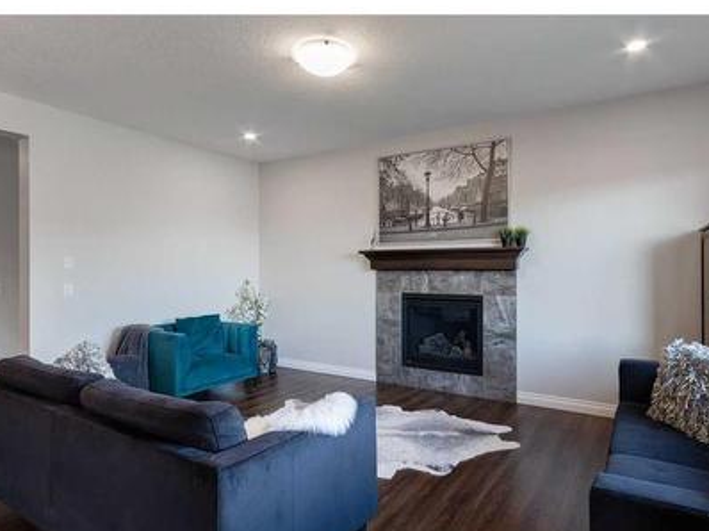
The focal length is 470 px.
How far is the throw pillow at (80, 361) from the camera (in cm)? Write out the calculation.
Opposite edges: (53, 361), (115, 375)
Actual span ≈ 38.5 cm
Apparent span = sqrt((115 - 53)^2 + (375 - 361)^2) = 64 px
Depth = focal length * actual span / apparent span = 470 * 38.5 / 64 = 282.7 cm
